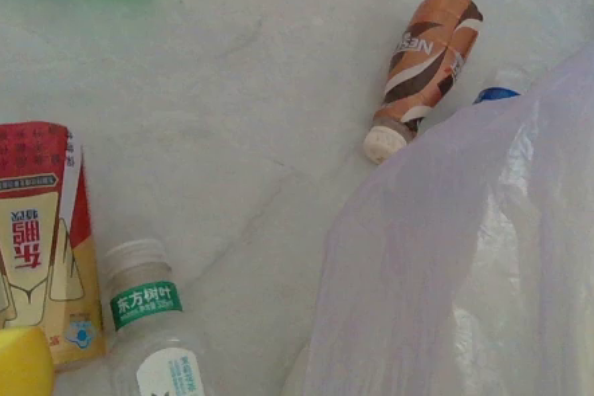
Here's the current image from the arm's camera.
> Turned upside down by a half turn, would the image show the copper-brown bottle near column 427, row 67 in its right half?
No
> Would a small rightward step of the gripper, as seen by the wrist camera, shrink its side-to-side gap to the copper-brown bottle near column 427, row 67?
Yes
